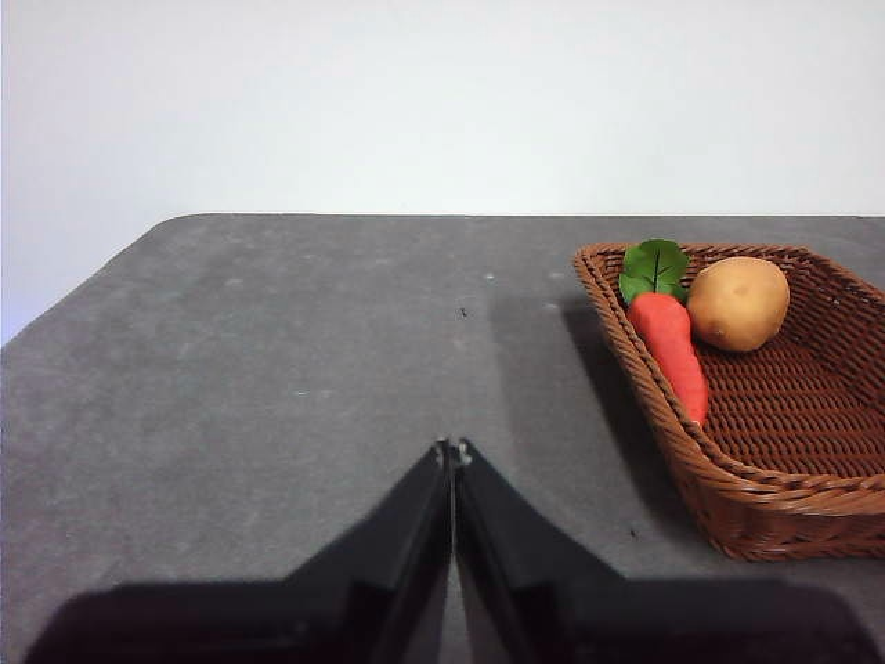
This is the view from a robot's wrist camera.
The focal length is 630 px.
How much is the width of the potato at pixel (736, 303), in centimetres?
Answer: 7 centimetres.
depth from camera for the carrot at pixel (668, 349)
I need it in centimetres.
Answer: 39 centimetres.
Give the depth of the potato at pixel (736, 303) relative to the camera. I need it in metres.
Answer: 0.41 metres.
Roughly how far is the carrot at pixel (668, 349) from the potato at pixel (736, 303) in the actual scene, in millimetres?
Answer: 66 millimetres.
